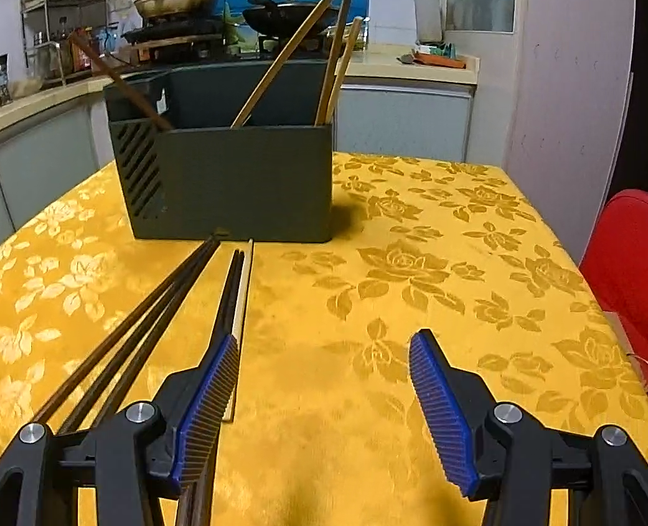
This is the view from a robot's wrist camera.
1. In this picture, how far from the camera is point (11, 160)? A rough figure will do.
0.71 m
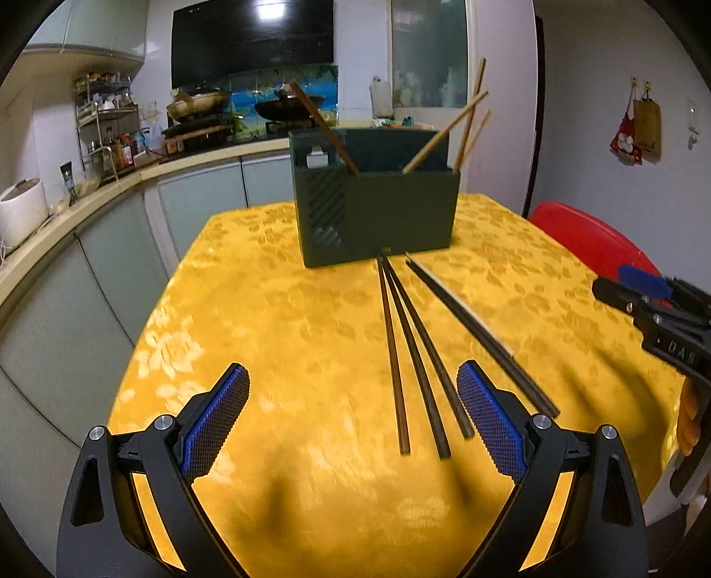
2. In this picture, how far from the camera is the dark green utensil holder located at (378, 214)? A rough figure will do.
0.31 m
